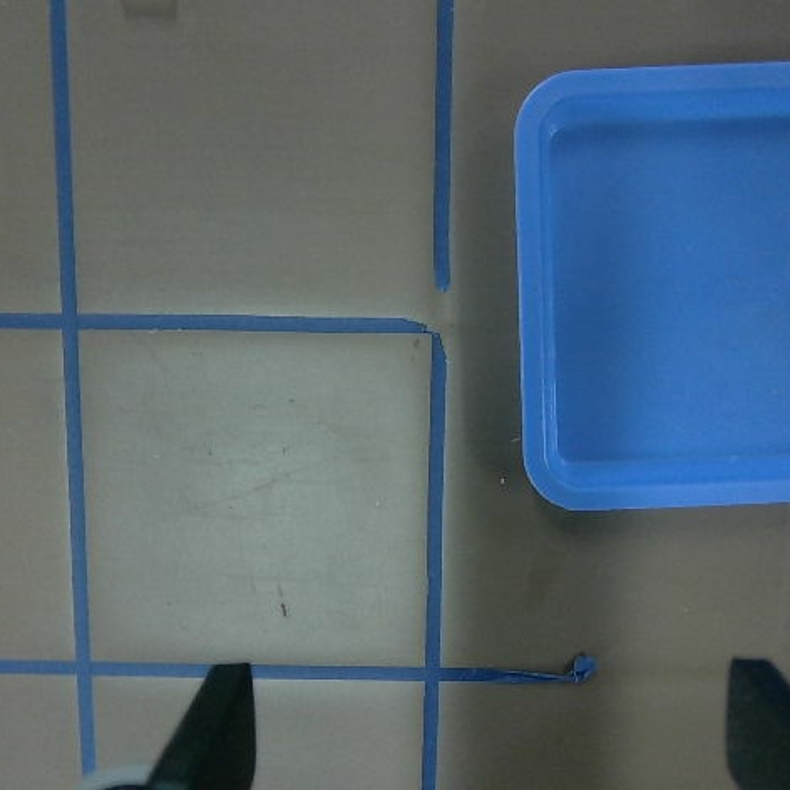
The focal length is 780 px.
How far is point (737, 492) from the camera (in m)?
0.490
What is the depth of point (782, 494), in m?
0.490
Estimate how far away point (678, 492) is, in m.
0.490
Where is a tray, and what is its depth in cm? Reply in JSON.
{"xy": [748, 288], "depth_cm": 50.1}
